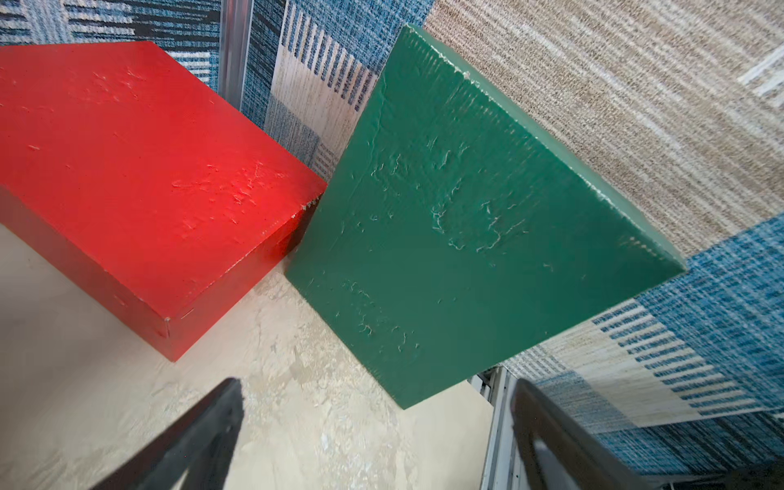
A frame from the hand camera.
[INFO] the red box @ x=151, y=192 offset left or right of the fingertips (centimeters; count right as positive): -22.1
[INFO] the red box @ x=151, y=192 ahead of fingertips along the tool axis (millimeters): 195
